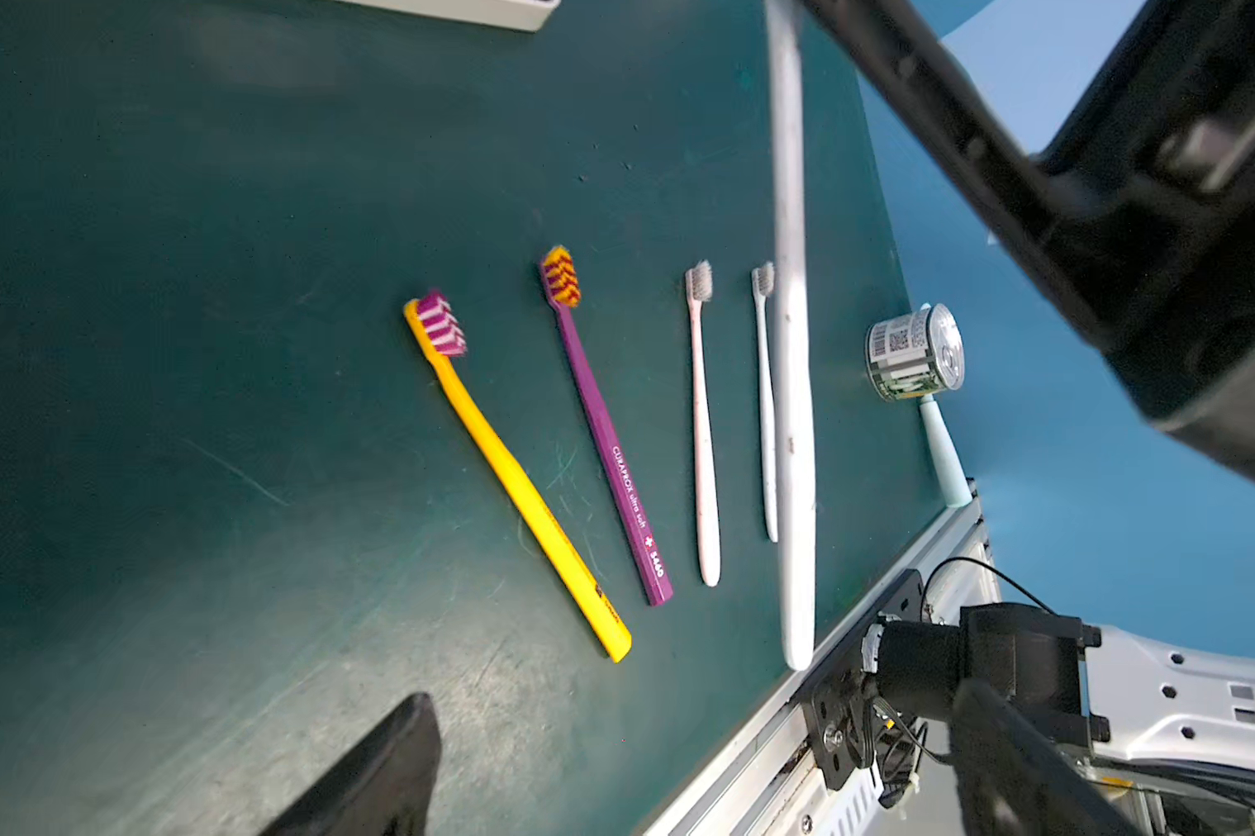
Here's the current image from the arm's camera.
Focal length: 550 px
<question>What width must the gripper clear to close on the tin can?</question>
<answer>87mm.</answer>
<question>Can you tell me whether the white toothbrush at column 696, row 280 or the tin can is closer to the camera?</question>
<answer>The white toothbrush.</answer>
